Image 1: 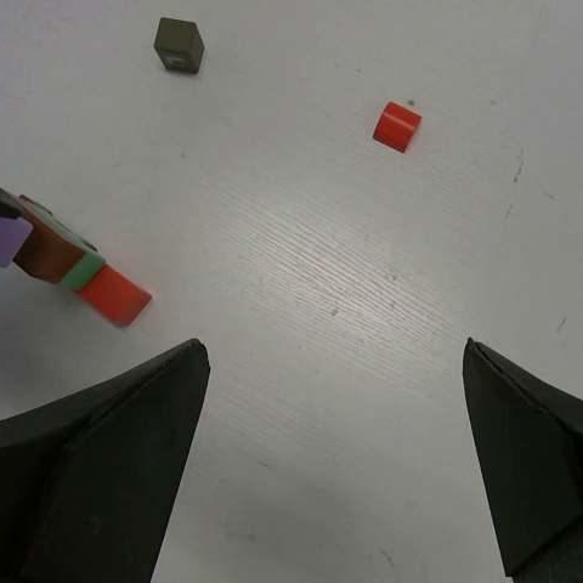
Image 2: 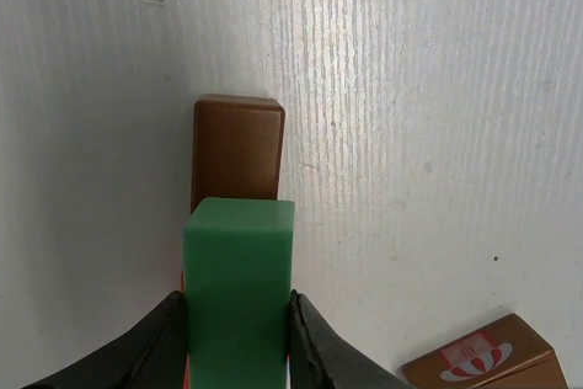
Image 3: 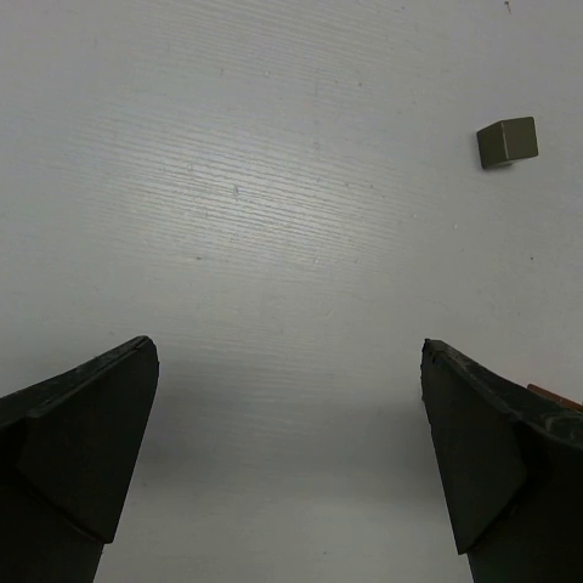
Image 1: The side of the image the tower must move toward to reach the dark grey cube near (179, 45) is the right.
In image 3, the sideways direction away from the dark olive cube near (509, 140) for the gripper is left.
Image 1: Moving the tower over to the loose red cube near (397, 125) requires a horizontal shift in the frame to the right.
